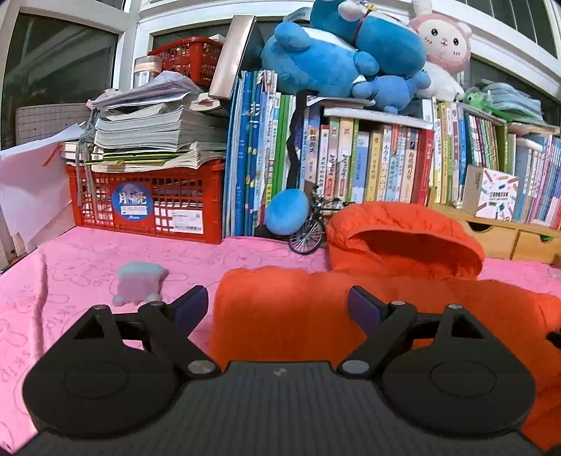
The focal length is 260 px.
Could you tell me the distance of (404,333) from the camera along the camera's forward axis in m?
0.07

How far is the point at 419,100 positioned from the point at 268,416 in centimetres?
53.8

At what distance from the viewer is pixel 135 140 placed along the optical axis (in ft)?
1.15

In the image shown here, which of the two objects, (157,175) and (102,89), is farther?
(102,89)

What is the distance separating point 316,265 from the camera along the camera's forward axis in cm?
38.9

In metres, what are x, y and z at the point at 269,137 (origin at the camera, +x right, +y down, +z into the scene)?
(-0.016, -0.143, 0.403)

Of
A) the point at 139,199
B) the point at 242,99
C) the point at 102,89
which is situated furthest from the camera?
the point at 102,89

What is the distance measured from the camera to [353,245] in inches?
12.77

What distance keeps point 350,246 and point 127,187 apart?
1.312ft

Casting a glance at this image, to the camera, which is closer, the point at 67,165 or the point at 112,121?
the point at 112,121

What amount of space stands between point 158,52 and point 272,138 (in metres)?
0.28

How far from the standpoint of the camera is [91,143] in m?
0.38

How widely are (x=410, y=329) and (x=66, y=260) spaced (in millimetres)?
467

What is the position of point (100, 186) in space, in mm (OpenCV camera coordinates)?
(-356, -81, 428)

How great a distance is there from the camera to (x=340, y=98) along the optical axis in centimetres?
37.8

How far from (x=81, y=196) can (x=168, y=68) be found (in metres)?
0.32

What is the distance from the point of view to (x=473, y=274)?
287mm

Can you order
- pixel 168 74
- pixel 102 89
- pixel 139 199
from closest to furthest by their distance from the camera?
pixel 168 74 < pixel 139 199 < pixel 102 89

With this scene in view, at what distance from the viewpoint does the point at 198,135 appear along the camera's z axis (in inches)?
15.24

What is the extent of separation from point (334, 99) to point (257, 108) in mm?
133

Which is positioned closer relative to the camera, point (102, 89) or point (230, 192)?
point (230, 192)

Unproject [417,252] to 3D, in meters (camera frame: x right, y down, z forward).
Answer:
(0.215, 0.040, 0.366)

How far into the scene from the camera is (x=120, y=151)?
37.4 cm
